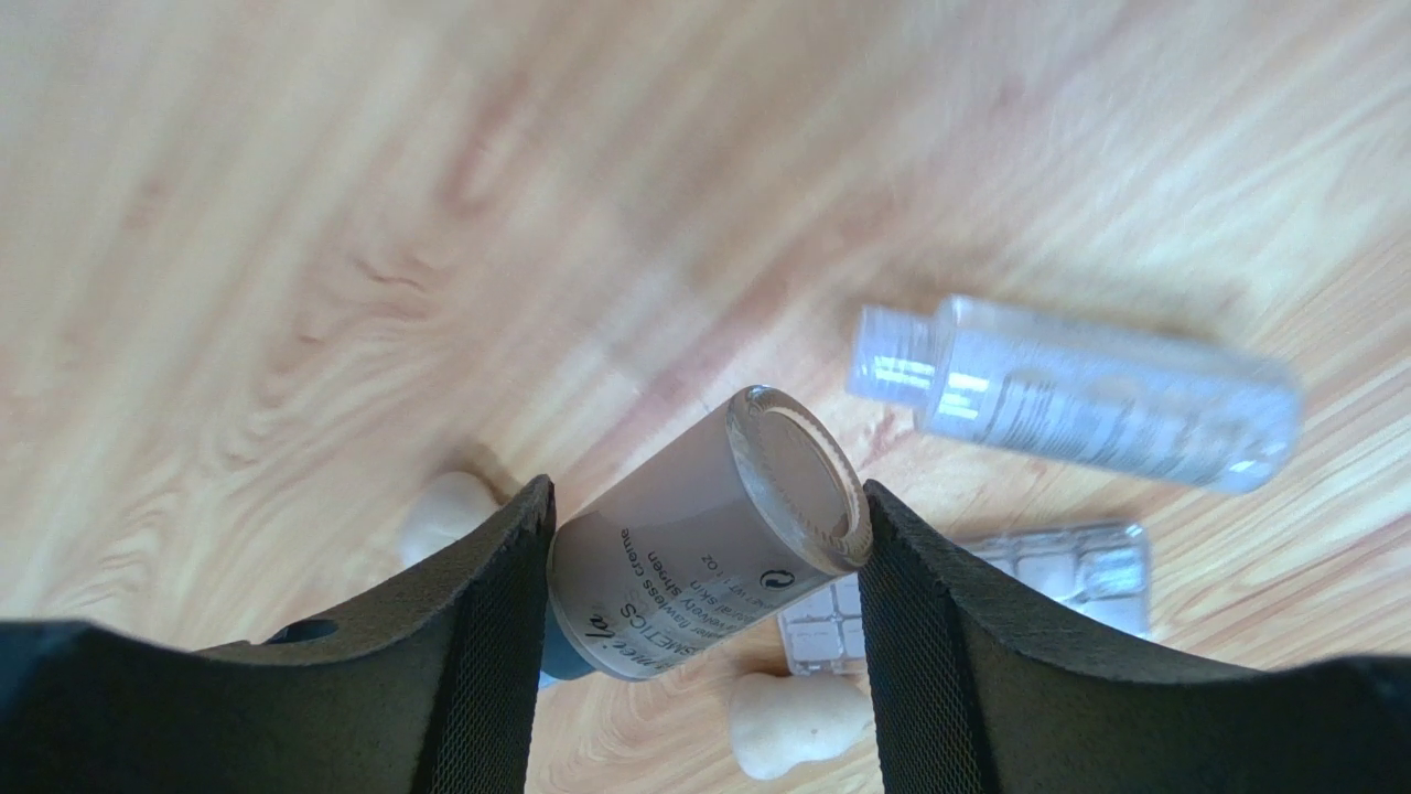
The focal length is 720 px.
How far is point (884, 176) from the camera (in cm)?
21.0
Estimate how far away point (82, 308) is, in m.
0.270
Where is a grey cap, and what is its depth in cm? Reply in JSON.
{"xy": [696, 555], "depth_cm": 11.1}
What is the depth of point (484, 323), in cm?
24.9
